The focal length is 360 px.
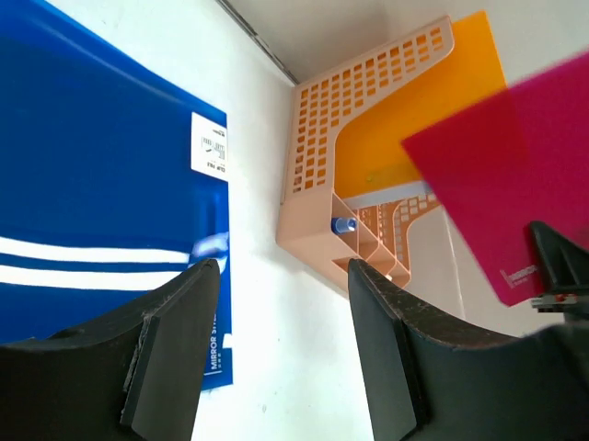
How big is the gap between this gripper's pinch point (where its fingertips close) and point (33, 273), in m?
0.20

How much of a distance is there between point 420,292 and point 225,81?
679mm

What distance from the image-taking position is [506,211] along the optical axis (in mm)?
410

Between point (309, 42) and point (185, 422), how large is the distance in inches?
25.54

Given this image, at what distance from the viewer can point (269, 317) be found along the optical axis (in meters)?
0.46

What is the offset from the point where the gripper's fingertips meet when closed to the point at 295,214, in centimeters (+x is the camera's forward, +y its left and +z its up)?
(36.6, -0.4, 3.2)

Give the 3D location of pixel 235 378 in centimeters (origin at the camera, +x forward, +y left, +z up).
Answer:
(39.0, 6.7, -16.7)

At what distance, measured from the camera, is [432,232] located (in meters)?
0.92

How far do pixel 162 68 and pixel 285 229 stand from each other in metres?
0.25

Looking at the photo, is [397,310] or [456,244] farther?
[456,244]

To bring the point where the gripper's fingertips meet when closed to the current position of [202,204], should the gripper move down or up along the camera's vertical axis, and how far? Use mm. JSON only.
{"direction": "up", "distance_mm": 39}

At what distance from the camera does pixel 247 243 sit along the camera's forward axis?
45.5cm

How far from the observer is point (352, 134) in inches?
22.44

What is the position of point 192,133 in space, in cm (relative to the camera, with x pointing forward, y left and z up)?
(39.4, 11.4, 10.1)

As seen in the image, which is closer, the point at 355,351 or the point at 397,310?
the point at 397,310

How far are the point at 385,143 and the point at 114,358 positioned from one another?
522 mm

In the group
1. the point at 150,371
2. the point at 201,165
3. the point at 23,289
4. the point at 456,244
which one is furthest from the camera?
the point at 456,244

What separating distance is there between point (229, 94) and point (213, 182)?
0.509 ft

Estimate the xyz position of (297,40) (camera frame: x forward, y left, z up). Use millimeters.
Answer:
(625, -1, 323)

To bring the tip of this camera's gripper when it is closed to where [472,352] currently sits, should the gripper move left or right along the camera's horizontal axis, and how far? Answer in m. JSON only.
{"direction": "right", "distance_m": 0.028}

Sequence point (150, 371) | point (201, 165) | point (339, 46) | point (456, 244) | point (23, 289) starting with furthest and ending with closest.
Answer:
1. point (456, 244)
2. point (339, 46)
3. point (201, 165)
4. point (23, 289)
5. point (150, 371)

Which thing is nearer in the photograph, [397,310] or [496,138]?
[397,310]

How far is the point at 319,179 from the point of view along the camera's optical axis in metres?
0.52

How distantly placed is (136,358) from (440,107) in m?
0.53

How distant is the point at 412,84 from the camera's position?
547 mm

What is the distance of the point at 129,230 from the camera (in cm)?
31.3

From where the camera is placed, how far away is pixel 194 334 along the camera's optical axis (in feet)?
0.37
